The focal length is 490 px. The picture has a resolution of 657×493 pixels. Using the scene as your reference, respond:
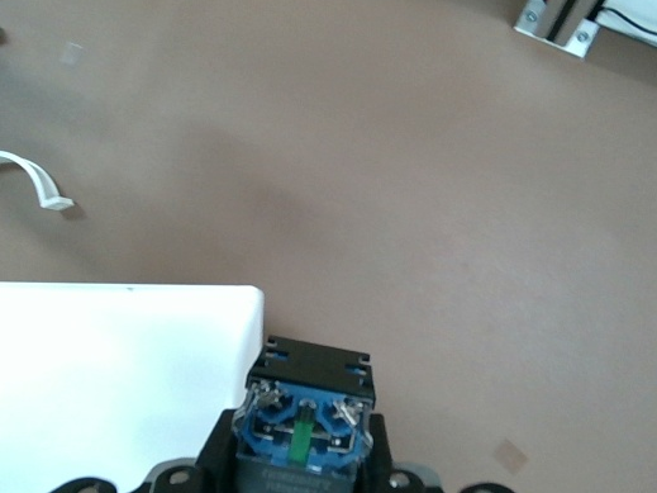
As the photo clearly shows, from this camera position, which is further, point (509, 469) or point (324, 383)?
point (509, 469)

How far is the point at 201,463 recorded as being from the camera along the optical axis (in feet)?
0.409

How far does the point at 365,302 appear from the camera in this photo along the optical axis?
1.744 feet

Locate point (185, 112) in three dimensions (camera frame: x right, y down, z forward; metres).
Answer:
(-0.172, -0.161, 0.595)

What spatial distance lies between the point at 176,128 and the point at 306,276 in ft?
0.791

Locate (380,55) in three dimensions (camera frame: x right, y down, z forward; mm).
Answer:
(60, -220, 568)

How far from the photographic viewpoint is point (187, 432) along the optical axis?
13.63 inches

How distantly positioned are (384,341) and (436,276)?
8.9 centimetres

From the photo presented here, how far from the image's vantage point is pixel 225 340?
1.101 ft

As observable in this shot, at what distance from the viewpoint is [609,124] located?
0.519 meters

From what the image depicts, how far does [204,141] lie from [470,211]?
1.042ft

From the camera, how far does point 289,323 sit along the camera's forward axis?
1.777ft

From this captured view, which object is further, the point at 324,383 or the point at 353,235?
the point at 353,235

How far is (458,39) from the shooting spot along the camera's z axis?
557mm

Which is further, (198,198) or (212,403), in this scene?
(198,198)

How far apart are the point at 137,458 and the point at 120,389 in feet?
0.170

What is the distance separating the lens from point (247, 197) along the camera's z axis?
569 mm

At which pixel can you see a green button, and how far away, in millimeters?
[303,442], 135 millimeters
